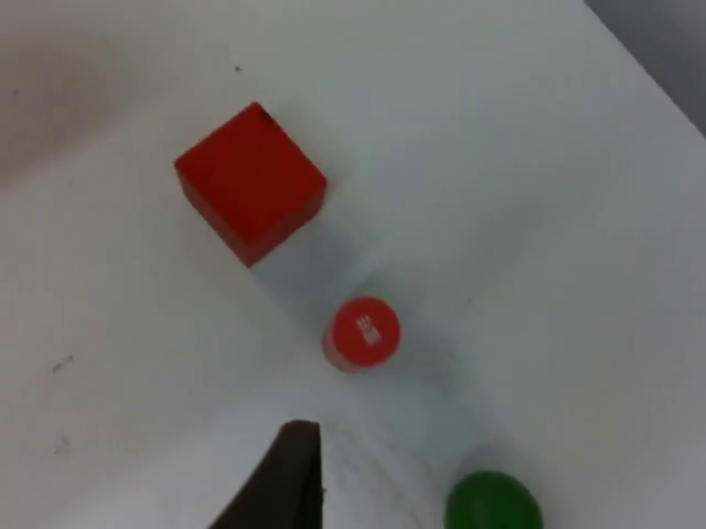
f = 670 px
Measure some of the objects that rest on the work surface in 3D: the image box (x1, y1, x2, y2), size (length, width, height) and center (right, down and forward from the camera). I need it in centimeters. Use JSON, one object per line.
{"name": "red cube", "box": [175, 102, 327, 267], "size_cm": [5.3, 5.1, 4.9], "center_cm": [-4.9, -3.3, 32.5]}

